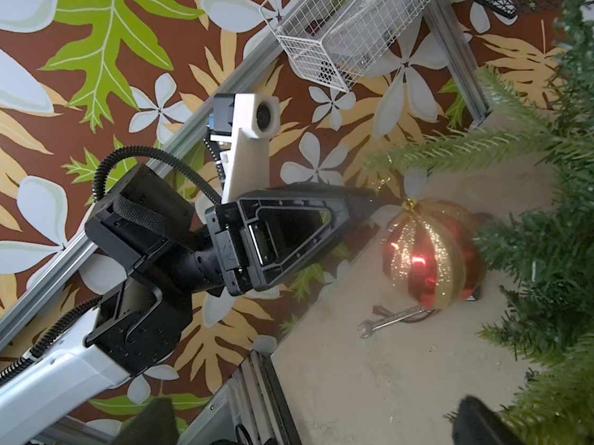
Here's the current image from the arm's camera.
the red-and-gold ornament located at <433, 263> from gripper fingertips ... 17.1 cm
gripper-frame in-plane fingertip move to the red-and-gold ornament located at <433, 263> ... right 8.1 cm, down 4.9 cm
